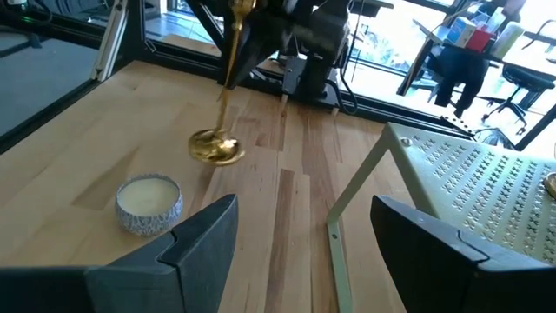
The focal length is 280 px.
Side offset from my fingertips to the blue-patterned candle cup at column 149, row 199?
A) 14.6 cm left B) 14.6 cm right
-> A
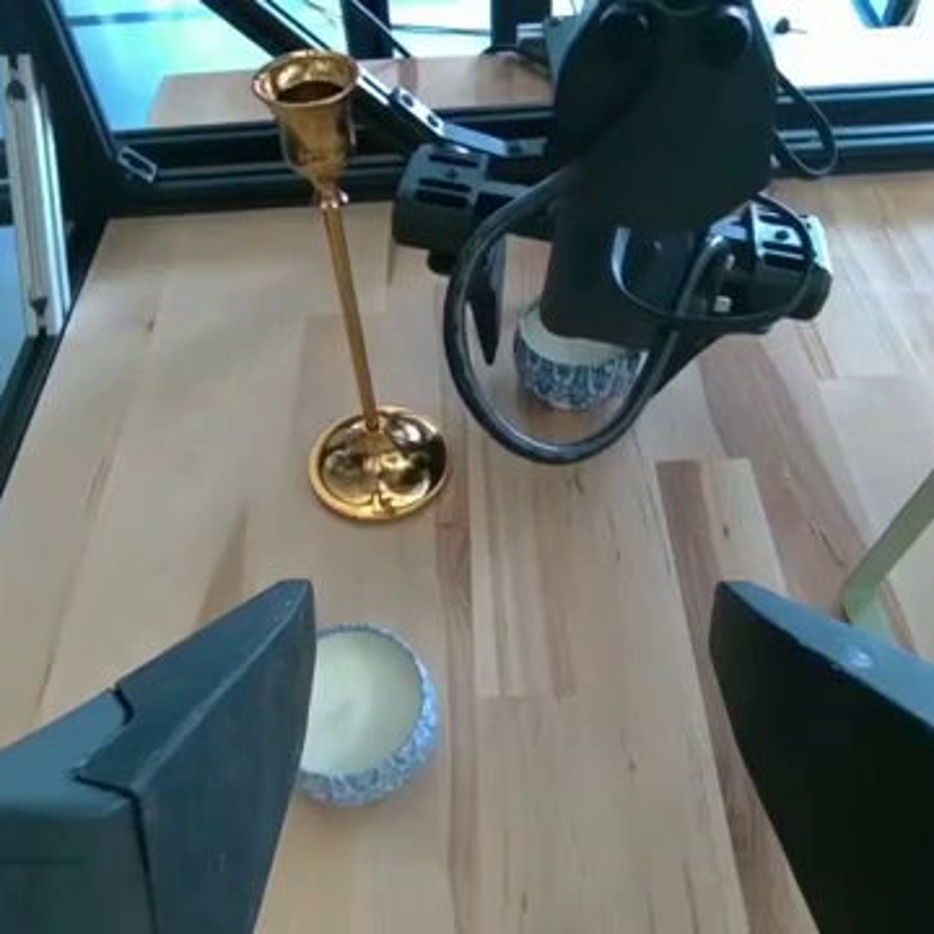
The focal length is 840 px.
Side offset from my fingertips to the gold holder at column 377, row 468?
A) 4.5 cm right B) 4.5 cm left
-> B
